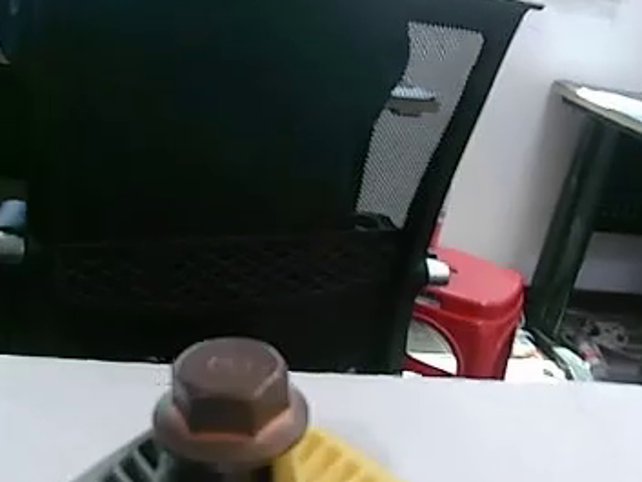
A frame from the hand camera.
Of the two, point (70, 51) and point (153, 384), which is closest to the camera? Point (153, 384).
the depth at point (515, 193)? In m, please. 2.072 metres.
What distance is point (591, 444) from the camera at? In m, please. 0.487 metres.
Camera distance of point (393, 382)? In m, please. 0.513 metres.
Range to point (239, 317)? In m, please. 0.832 metres.
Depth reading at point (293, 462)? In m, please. 0.102 metres.
